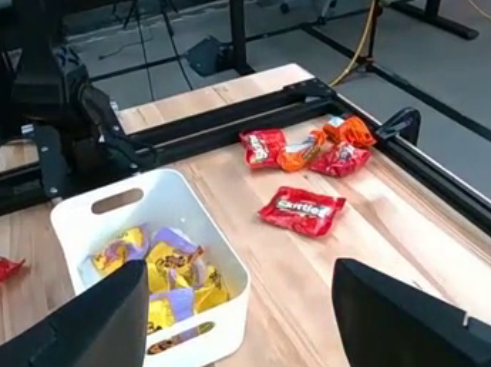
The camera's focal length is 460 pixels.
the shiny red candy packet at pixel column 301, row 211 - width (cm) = 8
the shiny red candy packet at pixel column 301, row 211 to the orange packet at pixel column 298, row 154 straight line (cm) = 11
